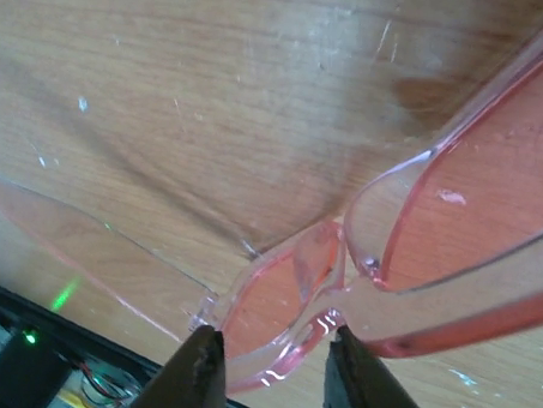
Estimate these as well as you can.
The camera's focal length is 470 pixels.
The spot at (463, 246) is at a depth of 11 centimeters.
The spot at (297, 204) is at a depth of 12 centimeters.
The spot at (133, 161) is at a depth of 14 centimeters.
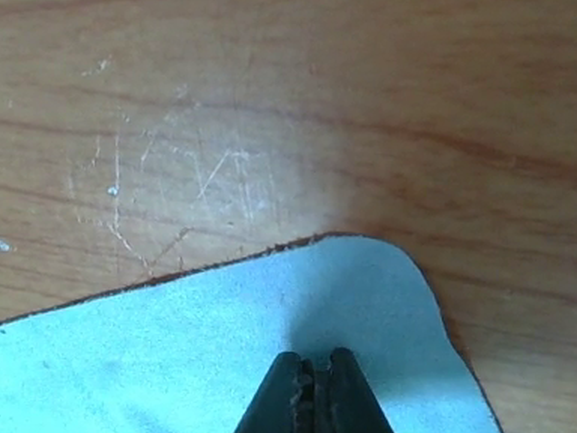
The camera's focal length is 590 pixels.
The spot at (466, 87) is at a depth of 7 centimeters.
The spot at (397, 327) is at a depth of 9 centimeters.
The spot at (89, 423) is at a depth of 13 centimeters.
